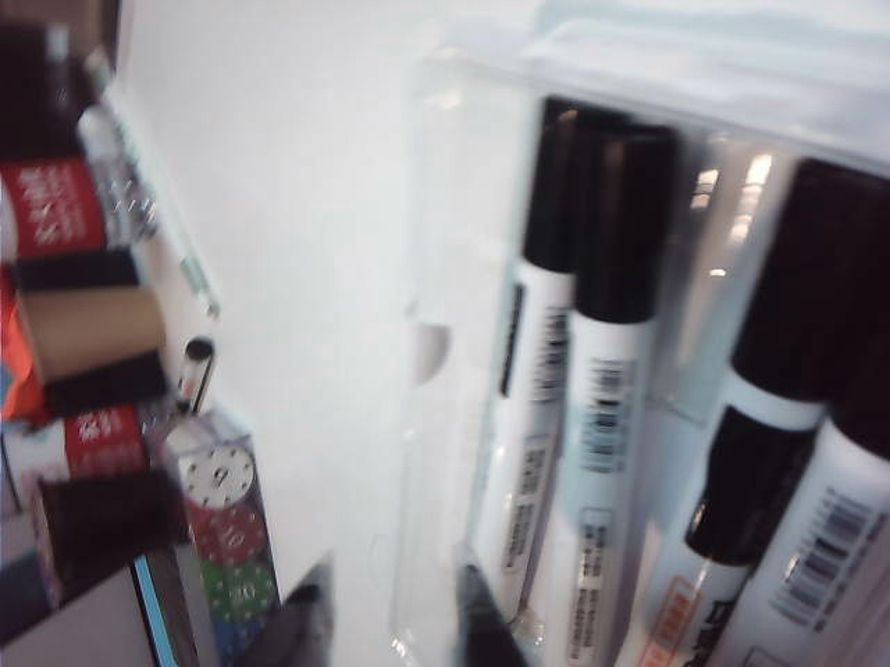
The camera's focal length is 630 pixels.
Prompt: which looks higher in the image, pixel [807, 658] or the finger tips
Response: In the image, the finger tips appear higher than pixel [807, 658].

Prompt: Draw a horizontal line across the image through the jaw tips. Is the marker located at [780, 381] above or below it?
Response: The marker located at [780, 381] appears above the jaw tips in the image.

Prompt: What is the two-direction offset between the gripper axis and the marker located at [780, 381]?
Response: Go 5.5 cm right and 2.9 cm up.

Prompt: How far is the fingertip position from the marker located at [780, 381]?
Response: 6.3 cm from the fingertips.

